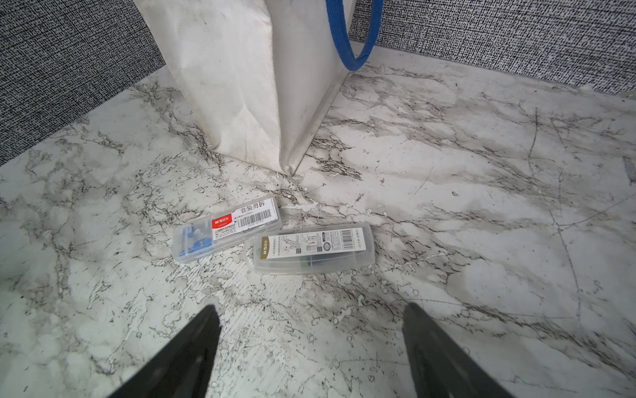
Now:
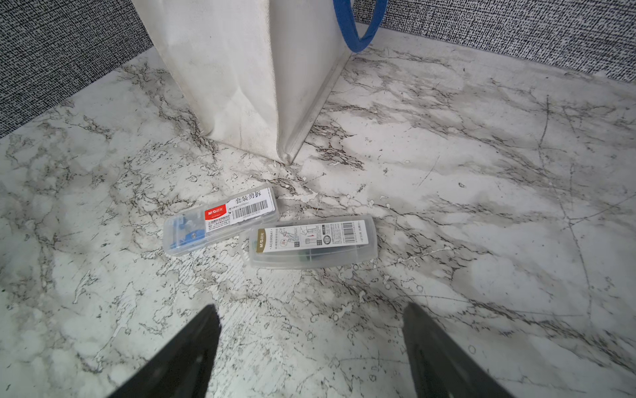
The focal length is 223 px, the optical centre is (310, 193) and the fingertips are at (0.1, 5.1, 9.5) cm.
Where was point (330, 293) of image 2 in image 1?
[330, 297]
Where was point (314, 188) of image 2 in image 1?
[314, 198]
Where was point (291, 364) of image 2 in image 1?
[294, 365]
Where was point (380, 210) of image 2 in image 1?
[377, 218]
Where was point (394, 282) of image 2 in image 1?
[391, 286]
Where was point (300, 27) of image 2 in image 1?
[300, 51]
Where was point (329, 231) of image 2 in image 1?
[329, 238]
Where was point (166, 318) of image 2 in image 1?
[175, 322]
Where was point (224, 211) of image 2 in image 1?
[230, 220]
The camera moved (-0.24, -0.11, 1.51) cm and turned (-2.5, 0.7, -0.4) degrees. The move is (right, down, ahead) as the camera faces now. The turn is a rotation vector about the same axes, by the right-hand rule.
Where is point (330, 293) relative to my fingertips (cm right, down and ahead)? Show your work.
Match in image 1: (330, 297)
Lens distortion: small
With the camera's turn undone = (330, 297) rotated by (2.5, -0.7, 0.4) degrees = (326, 285)
Disparity in y = 285 − 293 = -8 px, too small to triangulate
Depth by eye ≈ 21.3 cm
Right of the camera ≈ 2.0 cm
Down from the camera ≈ 8.9 cm
From the fingertips = (right, down, depth) − fingertips = (2.0, 8.9, 21.3) − (0.1, 5.1, 9.5) = (1.9, 3.8, 11.8) cm
Is that point where the fingertips would close? no
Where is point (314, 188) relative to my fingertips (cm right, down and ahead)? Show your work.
Match in image 1: (314, 198)
Lens distortion: small
With the camera's turn undone = (314, 198) rotated by (2.5, -0.7, 0.4) degrees = (311, 188)
Disparity in x = 311 − 314 = -3 px, too small to triangulate
Depth by eye ≈ 27.4 cm
Right of the camera = (x − centre x) × depth / focal length = (314 − 310) × 27.4 / 223 = 0.5 cm
Down from the camera = (y − centre y) × depth / focal length = (188 − 193) × 27.4 / 223 = -0.6 cm
From the fingertips = (right, down, depth) − fingertips = (0.5, -0.6, 27.4) − (0.1, 5.1, 9.5) = (0.4, -5.7, 17.9) cm
Is that point where the fingertips would close? no
